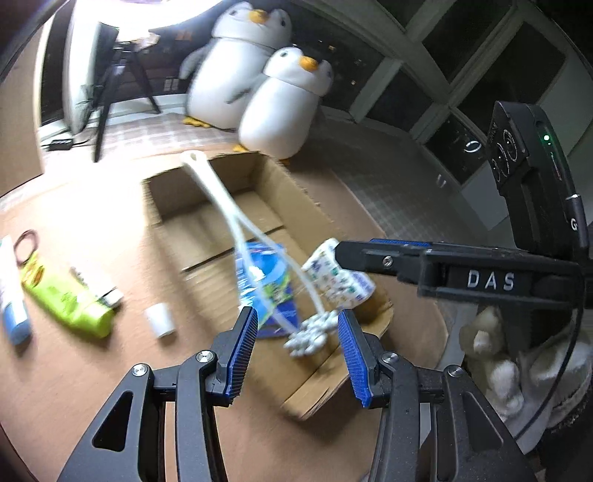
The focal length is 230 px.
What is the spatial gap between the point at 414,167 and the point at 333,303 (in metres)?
0.83

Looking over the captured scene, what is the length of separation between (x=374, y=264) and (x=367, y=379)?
7.2cm

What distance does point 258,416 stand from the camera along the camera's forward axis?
0.568 ft

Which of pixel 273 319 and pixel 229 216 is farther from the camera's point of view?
pixel 273 319

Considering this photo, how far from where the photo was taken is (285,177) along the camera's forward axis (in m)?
0.28

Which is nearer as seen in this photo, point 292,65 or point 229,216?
point 229,216

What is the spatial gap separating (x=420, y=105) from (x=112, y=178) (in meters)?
1.47

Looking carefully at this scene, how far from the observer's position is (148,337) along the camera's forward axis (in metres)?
0.17

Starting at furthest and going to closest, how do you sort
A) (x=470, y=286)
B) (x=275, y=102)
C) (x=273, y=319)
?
(x=275, y=102) → (x=273, y=319) → (x=470, y=286)

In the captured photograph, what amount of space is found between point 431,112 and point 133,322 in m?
1.69

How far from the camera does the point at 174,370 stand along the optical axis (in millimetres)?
71

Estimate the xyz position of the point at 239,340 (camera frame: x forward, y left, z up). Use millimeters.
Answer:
(94, 26, -40)

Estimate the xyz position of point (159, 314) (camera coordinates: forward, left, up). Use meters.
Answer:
(0.176, 0.127, -0.058)

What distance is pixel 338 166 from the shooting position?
0.49 metres

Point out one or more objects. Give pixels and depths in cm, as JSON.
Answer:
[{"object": "cardboard box", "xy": [372, 318], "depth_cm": 25.6}]

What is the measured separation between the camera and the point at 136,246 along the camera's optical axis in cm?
20.7

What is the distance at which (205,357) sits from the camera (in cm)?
7.7

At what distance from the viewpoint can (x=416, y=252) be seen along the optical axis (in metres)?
0.10
